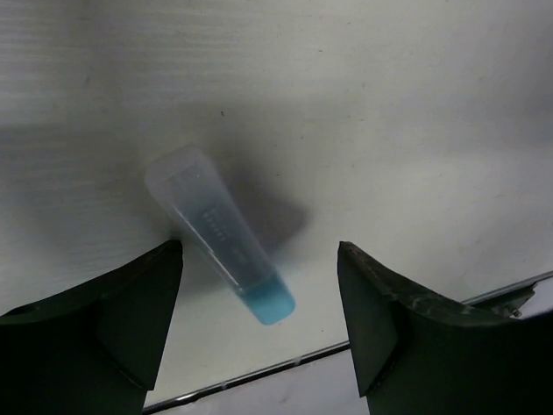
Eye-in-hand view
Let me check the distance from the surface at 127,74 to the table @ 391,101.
100mm.

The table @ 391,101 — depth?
141mm.

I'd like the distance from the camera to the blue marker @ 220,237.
135mm.

